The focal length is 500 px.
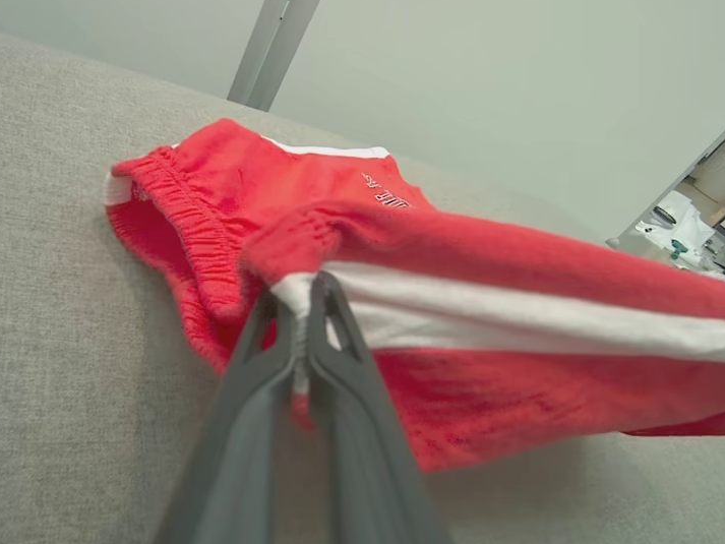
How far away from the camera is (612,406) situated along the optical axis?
15.0cm

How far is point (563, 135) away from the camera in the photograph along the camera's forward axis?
1.05 m

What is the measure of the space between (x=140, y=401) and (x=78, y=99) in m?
0.23

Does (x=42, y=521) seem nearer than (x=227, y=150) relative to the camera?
Yes

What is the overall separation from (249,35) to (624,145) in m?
0.84

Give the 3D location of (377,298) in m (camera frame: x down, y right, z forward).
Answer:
(0.005, 0.003, 0.108)

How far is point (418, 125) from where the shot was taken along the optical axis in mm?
909

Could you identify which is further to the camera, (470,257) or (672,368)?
(672,368)

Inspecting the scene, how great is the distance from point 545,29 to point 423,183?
1.758 ft

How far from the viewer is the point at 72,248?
0.671 feet

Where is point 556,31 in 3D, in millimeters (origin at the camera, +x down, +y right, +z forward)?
(-407, 324, 878)

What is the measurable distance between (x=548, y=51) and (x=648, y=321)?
89.6 centimetres

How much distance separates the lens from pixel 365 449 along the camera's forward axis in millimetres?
66

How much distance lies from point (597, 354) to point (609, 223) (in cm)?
128.9

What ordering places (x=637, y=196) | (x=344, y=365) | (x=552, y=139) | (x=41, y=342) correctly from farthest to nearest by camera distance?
1. (x=637, y=196)
2. (x=552, y=139)
3. (x=41, y=342)
4. (x=344, y=365)

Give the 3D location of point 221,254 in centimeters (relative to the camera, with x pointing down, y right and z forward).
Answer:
(-0.7, -5.3, 18.2)

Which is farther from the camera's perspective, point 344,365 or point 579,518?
point 579,518

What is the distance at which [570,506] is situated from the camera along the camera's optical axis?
276 millimetres

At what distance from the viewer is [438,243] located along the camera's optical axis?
0.11 metres

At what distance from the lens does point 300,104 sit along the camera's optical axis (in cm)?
79.7

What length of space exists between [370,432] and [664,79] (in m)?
1.20

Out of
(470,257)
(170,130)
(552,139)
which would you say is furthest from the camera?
(552,139)

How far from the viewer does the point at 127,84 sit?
35.5 cm
